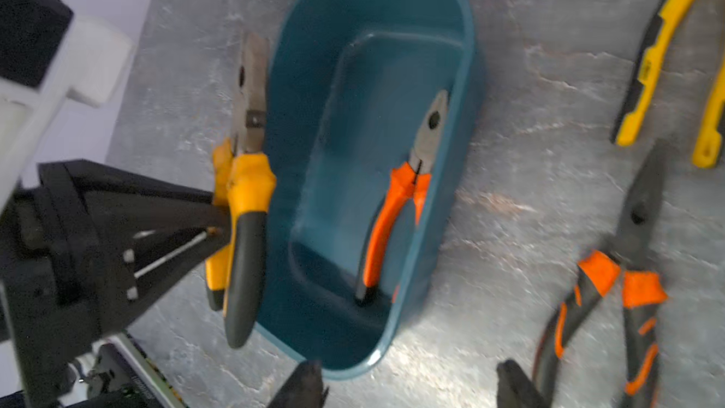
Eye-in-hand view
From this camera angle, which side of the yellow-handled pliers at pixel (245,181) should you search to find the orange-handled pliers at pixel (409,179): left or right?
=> Right.
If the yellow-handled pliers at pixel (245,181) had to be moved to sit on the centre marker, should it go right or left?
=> Right.
